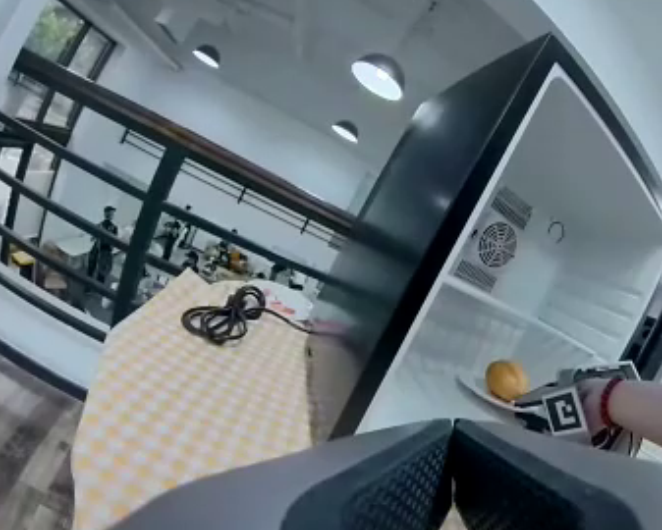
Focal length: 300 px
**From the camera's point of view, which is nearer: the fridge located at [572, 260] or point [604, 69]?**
The fridge located at [572, 260]

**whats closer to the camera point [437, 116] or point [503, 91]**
Point [503, 91]

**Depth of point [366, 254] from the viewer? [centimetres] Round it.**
Approximately 38 cm

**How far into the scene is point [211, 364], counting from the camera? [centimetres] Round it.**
Approximately 37 cm

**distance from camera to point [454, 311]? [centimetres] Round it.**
Approximately 47 cm

